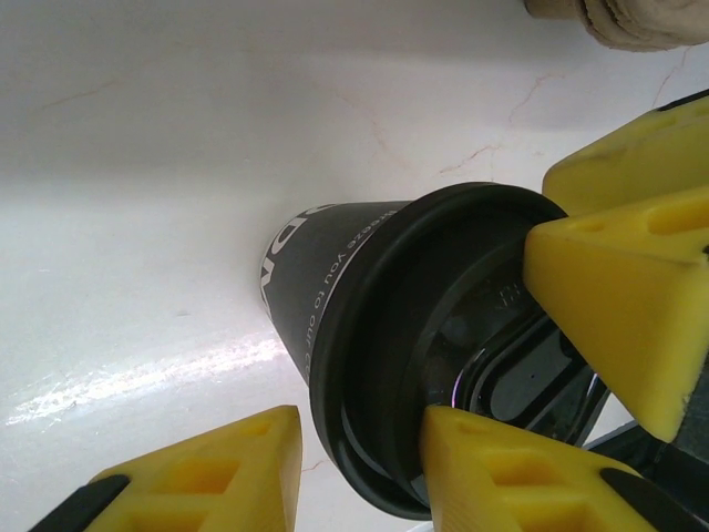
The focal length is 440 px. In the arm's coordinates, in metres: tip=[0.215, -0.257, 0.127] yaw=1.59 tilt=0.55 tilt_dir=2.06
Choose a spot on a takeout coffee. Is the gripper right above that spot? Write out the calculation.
Takeout coffee: pixel (334, 266)
Going straight down, the gripper lands at: (362, 427)
Gap right in the image ≈ 0.005 m (measured in the arm's xy plane; from this camera angle, the point appears left of the landing spot)
Gap up in the image ≈ 0.031 m
Image right, in the arm's axes = (cos(yaw), sin(yaw)) = (cos(1.59), sin(1.59)) = (-0.019, 1.000)
Image up, in the arm's axes = (-sin(yaw), cos(yaw)) = (-1.000, -0.019)
Move = gap right × image right + gap up × image up = 0.005 × (-0.019, 1.000) + 0.031 × (-1.000, -0.019) = (-0.031, 0.004) m
New position = tip + move = (0.215, -0.257) + (-0.031, 0.004) = (0.184, -0.253) m
Length of the move = √((-0.031)² + 0.004²) = 0.031 m
Lined up (within 0.02 m)? 0.031 ≥ 0.02, so no
